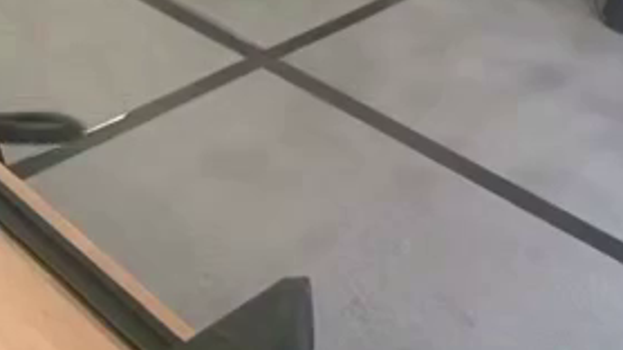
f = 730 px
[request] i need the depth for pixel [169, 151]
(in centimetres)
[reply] 211.5 cm
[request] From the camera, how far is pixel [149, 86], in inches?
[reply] 93.8 in
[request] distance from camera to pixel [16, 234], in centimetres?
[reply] 56.2 cm
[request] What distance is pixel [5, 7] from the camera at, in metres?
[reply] 2.776 m
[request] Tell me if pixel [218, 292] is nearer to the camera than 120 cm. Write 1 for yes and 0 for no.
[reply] 0
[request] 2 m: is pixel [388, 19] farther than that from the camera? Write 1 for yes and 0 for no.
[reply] 1
